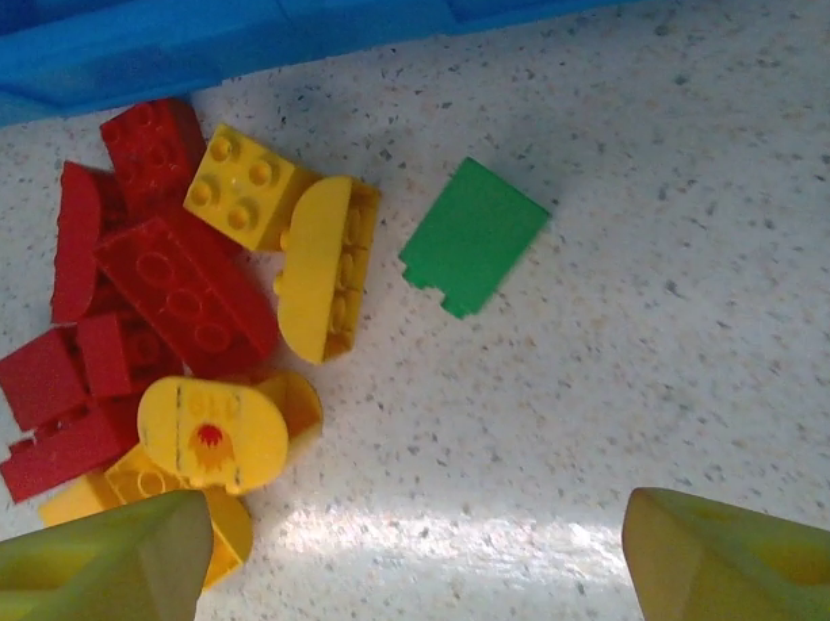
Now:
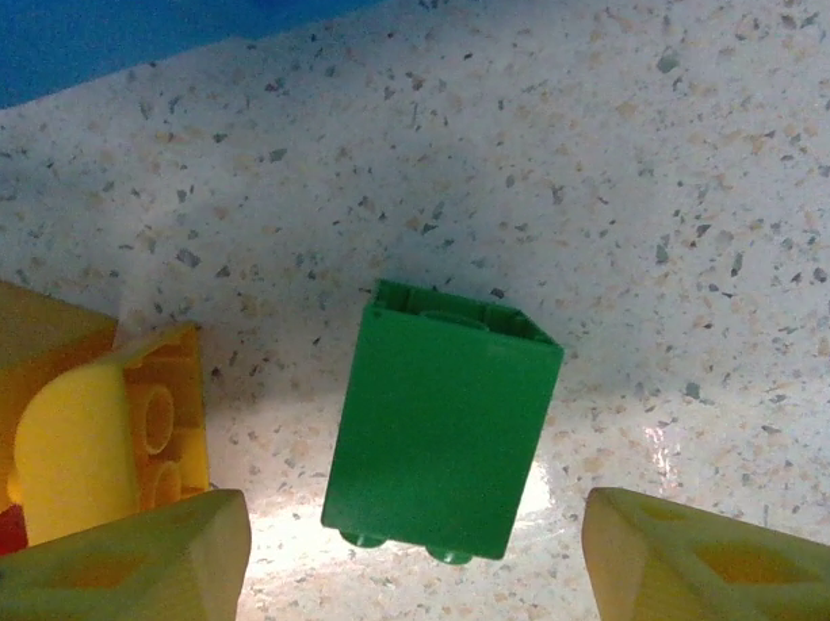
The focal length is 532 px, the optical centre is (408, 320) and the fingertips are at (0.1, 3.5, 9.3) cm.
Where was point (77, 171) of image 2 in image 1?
[341, 100]
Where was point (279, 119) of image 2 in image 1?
[452, 86]
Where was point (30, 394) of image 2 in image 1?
[304, 189]
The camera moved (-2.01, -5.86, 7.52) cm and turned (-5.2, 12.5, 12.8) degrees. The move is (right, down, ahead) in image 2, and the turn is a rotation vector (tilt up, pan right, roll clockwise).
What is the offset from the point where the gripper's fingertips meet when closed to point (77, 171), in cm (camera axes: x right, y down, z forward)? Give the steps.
Match in image 1: (341, 100)
Lens distortion: small
Corrected for the turn = (341, 100) rotated by (5.2, -12.5, -12.8) degrees = (153, 61)
Parallax in y = 61 - 171 = -110 px
Pixels from centre = 61 - 320 = -259 px
Depth = (focal length * move down - pixels from centre * move ahead) / parallax = (532 * (-5.86) - (-259) * 7.52) / (-110) = (-3117.52 - (-1947.68)) / (-110) = -1169.84 / (-110) = 10.6 cm
Right of the camera = (x - centre x) * depth / focal length = (77 - 408) * 10.6 / 532 = -6.6 cm
Down from the camera = (y - centre y) * depth / focal length = (171 - 320) * 10.6 / 532 = -3.0 cm
Offset = (right, down, depth) - fingertips = (-6.6, -3.0, 10.6) - (0.1, 3.5, 9.3) = (-6.7, -6.5, 1.3) cm
Between the fingers? no
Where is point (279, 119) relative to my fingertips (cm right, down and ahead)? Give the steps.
Match in image 1: (452, 86)
Lens distortion: small
Corrected for the turn = (452, 86) rotated by (5.2, -12.5, -12.8) degrees = (273, 31)
Parallax in y = 31 - 119 = -88 px
Pixels from centre = 31 - 320 = -289 px
Depth = (focal length * move down - pixels from centre * move ahead) / parallax = (532 * (-5.86) - (-289) * 7.52) / (-88) = (-3117.52 - (-2173.28)) / (-88) = -944.24 / (-88) = 10.7 cm
Right of the camera = (x - centre x) * depth / focal length = (279 - 408) * 10.7 / 532 = -2.6 cm
Down from the camera = (y - centre y) * depth / focal length = (119 - 320) * 10.7 / 532 = -4.0 cm
Offset = (right, down, depth) - fingertips = (-2.6, -4.0, 10.7) - (0.1, 3.5, 9.3) = (-2.7, -7.5, 1.4) cm
Between the fingers? no
